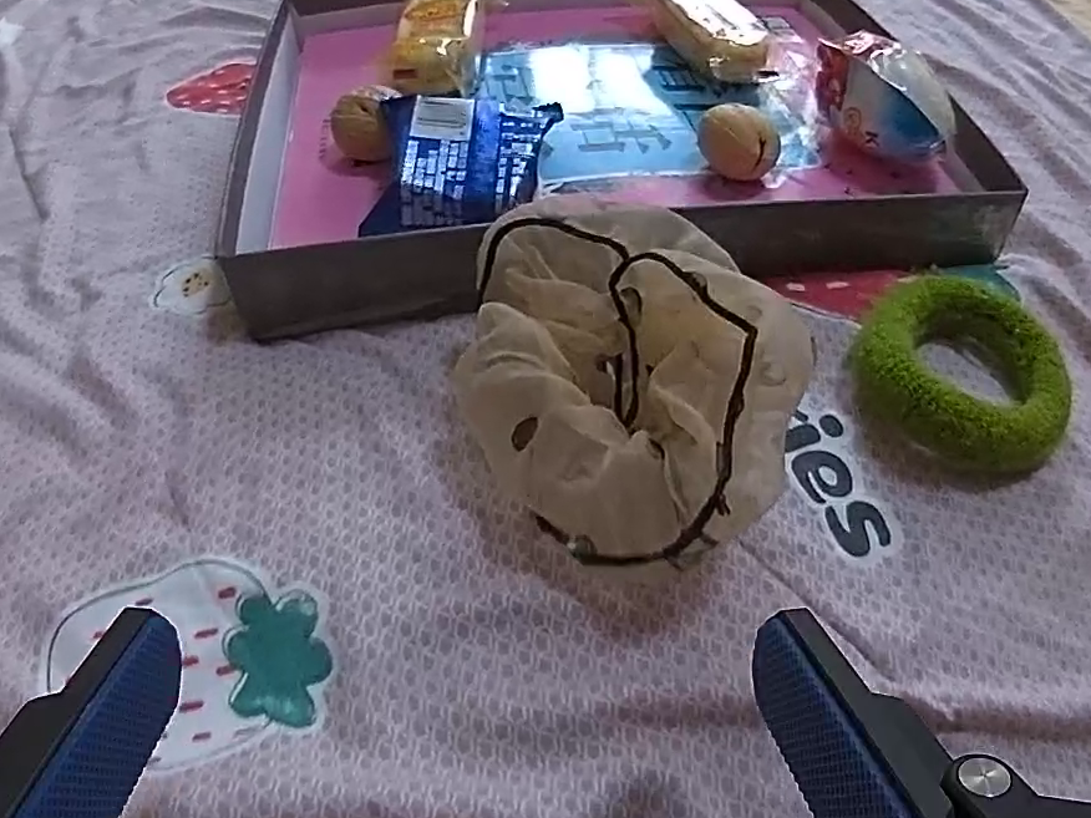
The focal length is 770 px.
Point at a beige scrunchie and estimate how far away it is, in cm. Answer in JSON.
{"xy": [634, 379], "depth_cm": 19.2}
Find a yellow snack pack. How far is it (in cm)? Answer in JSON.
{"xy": [440, 30], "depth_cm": 33.0}
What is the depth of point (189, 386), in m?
0.233
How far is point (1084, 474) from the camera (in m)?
0.181
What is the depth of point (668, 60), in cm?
34.9
